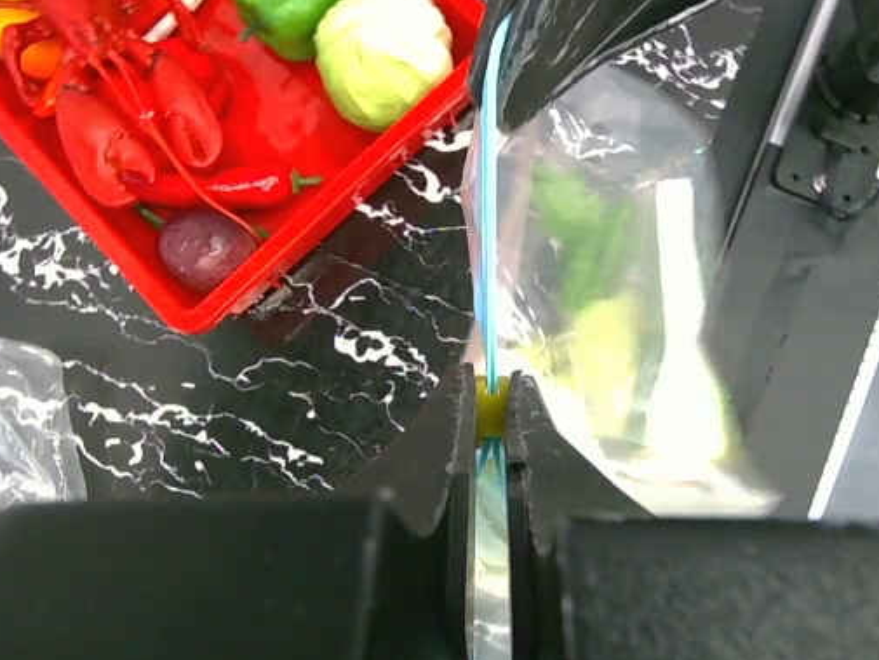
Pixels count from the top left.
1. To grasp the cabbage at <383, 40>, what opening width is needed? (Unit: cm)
9.3 cm
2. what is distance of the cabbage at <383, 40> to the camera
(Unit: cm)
43.0 cm
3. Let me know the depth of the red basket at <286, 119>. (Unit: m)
0.520 m
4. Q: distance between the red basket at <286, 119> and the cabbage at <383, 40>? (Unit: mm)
131 mm
